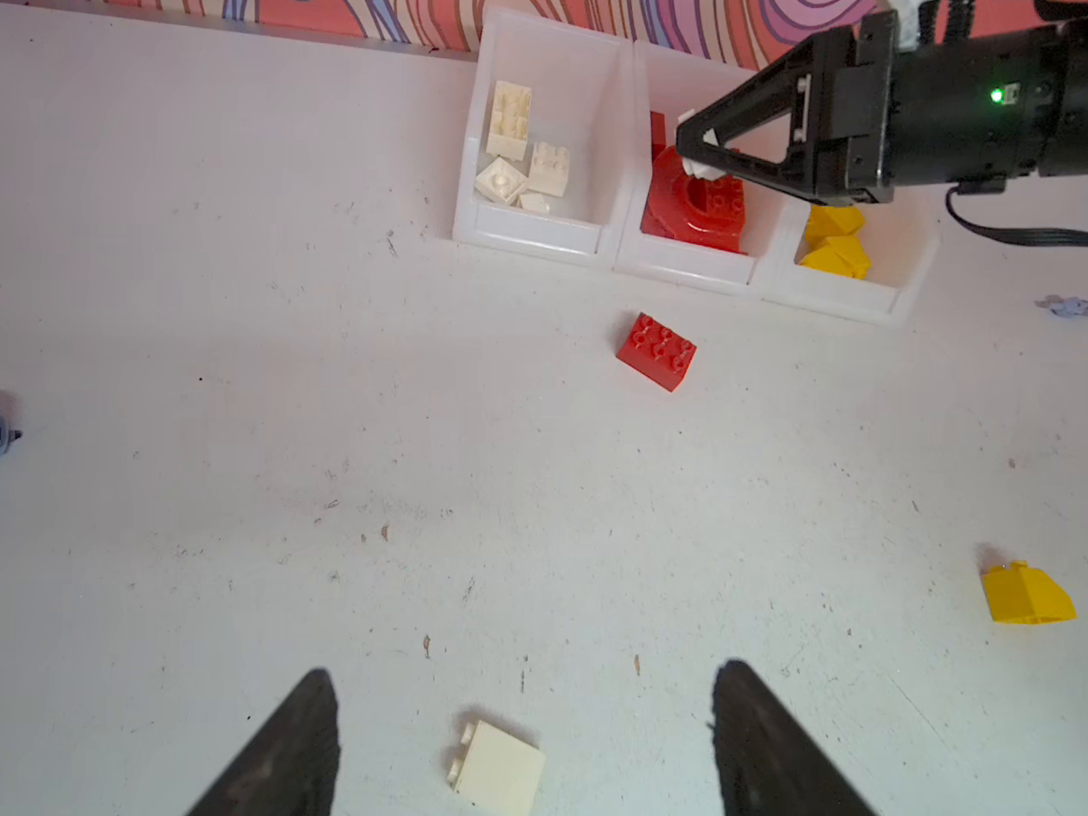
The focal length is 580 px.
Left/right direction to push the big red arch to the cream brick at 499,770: left.
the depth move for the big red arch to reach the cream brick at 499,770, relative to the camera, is closer
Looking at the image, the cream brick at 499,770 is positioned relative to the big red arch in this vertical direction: down.
